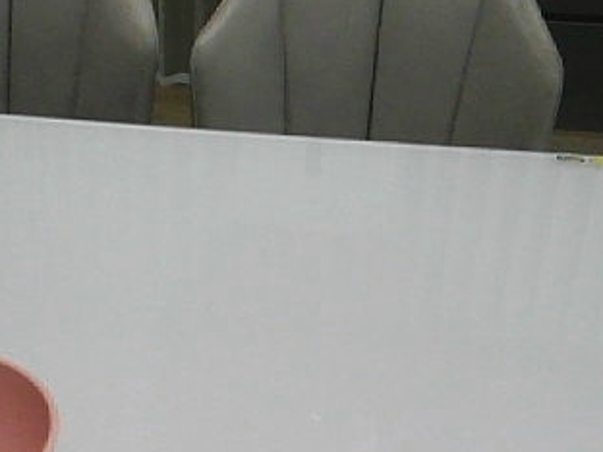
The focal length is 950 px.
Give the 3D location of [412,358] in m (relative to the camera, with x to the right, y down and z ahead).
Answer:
(0.060, 0.072, 0.517)

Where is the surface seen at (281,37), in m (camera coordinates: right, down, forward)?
(-0.027, -0.239, 1.237)

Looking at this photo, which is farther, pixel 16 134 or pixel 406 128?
pixel 406 128

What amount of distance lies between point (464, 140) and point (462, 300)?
653mm

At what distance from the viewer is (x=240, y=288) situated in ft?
1.930

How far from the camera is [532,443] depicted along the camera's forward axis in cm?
44.9

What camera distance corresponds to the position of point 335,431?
17.63 inches

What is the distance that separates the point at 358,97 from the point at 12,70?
48.7 centimetres

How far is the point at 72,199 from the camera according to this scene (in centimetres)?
71.7

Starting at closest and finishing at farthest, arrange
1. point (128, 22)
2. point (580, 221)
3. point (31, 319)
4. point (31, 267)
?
1. point (31, 319)
2. point (31, 267)
3. point (580, 221)
4. point (128, 22)

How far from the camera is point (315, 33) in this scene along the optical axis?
124.6 cm

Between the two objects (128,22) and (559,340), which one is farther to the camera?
(128,22)

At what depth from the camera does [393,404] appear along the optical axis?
1.551ft

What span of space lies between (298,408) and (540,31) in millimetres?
801

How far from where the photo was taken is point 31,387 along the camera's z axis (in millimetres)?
366

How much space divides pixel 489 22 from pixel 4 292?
792 millimetres

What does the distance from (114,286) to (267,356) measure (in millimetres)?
125

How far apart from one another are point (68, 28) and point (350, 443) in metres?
0.988

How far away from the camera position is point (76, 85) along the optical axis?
51.17 inches

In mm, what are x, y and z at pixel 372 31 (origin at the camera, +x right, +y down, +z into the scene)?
(90, -249, 1259)

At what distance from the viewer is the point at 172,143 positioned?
86.1cm

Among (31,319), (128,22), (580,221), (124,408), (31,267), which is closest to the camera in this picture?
(124,408)

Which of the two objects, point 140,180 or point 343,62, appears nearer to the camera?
point 140,180
